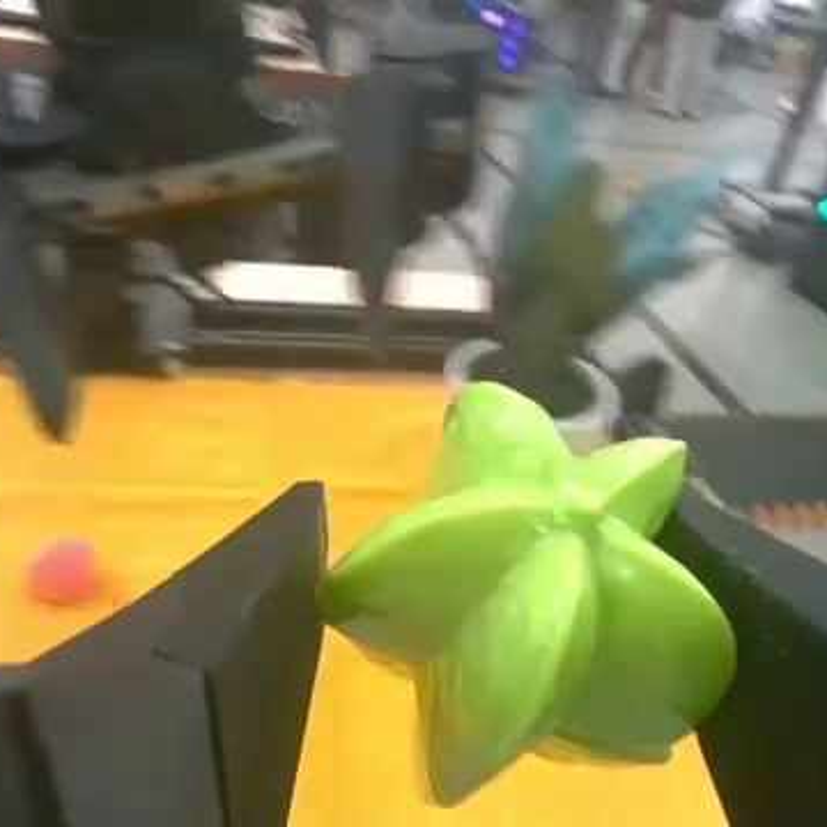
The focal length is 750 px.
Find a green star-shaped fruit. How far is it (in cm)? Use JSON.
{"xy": [511, 589], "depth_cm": 8.3}
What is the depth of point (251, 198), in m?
0.221
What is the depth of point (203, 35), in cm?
20.5
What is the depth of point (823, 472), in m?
2.067
